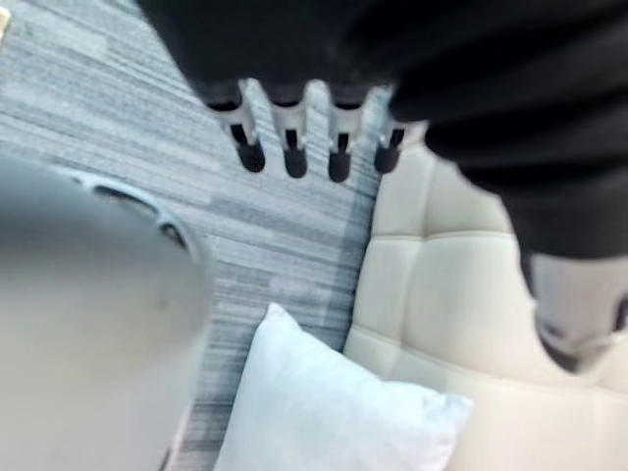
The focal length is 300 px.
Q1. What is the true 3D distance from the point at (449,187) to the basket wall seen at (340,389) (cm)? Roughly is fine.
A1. not found

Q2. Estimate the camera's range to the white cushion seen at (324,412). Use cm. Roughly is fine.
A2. 40

